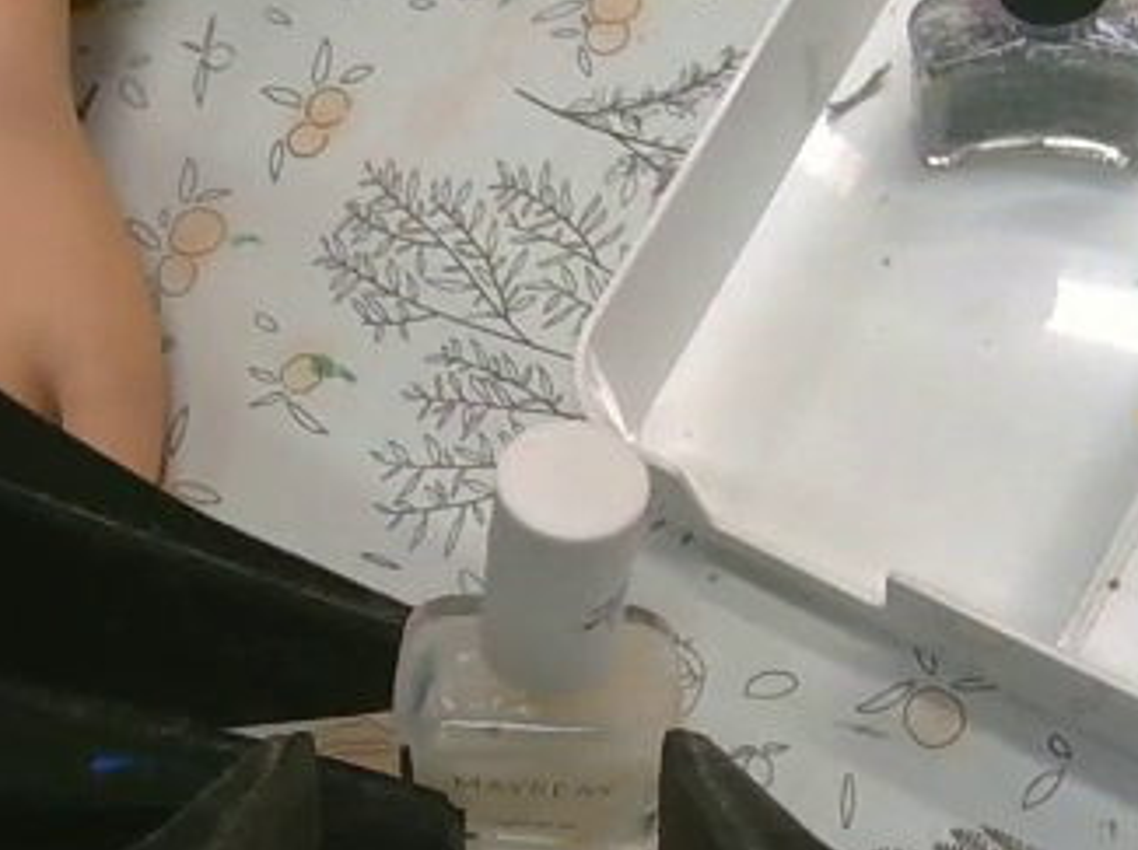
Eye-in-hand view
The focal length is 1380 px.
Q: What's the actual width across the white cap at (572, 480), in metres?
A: 0.014
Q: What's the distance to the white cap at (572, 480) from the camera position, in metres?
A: 0.136
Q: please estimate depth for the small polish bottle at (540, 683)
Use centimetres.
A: 15.7
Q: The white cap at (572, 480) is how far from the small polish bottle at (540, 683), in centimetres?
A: 3.0
